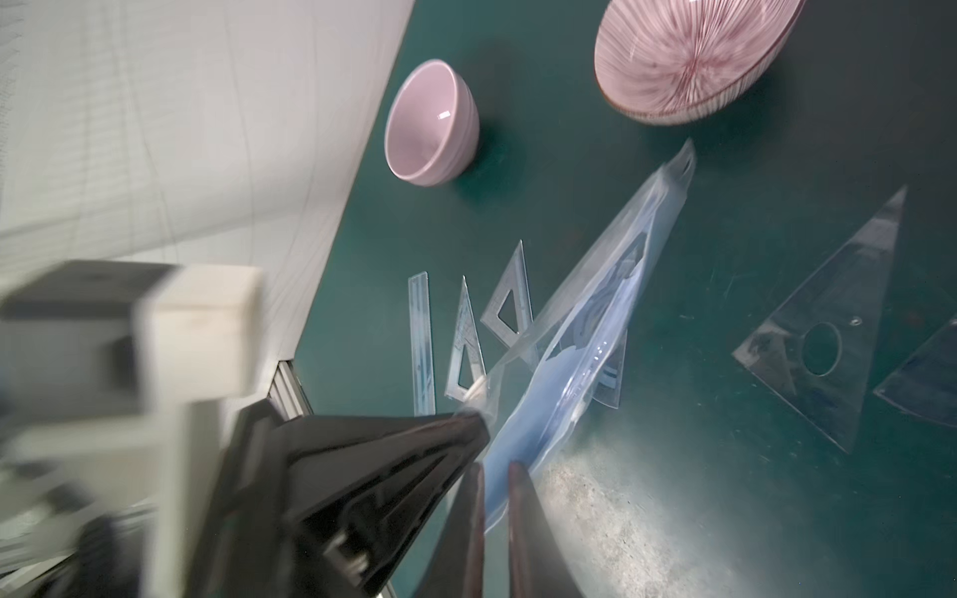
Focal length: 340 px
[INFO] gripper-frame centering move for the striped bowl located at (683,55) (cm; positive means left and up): [-13.4, 12.2]
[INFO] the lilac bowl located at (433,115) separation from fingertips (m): 0.377
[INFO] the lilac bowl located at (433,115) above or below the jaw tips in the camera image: above
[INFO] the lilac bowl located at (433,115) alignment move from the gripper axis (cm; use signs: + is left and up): [6.8, 8.5]
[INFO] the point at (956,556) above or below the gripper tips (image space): below
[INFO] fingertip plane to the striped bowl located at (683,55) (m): 0.222
